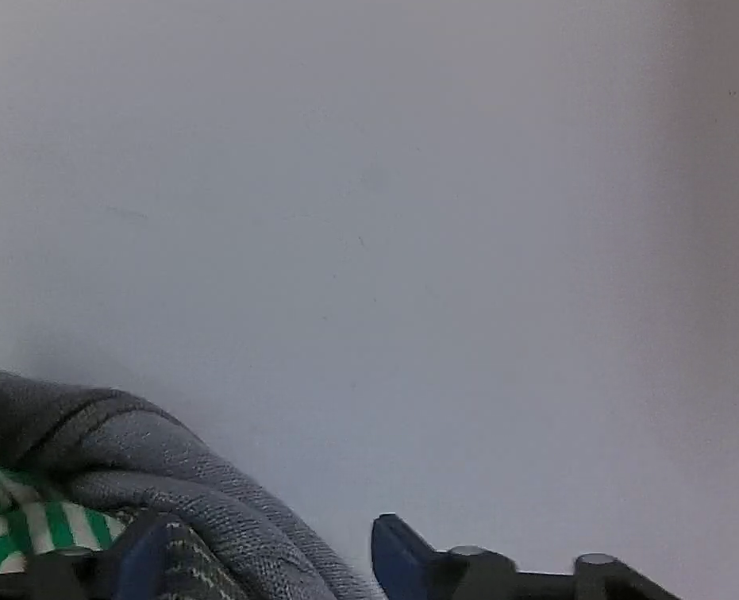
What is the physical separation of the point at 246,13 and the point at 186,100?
56 mm

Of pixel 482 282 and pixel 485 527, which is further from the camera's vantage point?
pixel 485 527

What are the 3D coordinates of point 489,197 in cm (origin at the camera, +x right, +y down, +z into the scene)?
(6.6, -5.7, 31.6)

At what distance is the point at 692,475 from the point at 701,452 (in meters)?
0.020

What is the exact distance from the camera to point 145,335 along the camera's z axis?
32.4cm

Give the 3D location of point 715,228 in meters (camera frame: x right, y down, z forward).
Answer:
(0.222, -0.052, 0.330)

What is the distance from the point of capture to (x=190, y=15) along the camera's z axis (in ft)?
0.899

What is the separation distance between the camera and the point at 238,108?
0.957 feet

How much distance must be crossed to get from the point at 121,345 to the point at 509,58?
0.899 ft

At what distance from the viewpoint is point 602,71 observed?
29.8 centimetres

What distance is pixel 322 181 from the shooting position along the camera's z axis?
1.009 feet

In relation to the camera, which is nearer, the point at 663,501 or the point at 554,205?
the point at 554,205

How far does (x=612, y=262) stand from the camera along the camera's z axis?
0.333 m

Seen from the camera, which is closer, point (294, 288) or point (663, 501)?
point (294, 288)

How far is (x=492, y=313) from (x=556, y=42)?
159 mm

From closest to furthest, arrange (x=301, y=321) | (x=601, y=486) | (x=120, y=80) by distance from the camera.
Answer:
1. (x=120, y=80)
2. (x=301, y=321)
3. (x=601, y=486)

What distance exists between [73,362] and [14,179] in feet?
0.386

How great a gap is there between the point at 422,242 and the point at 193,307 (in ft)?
0.434

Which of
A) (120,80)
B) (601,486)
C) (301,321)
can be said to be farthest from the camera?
(601,486)

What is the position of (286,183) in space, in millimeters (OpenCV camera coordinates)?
(-43, -62, 306)

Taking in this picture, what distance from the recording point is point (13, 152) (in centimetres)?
28.4

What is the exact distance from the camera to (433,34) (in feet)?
0.945

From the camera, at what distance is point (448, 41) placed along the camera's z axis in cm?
28.9
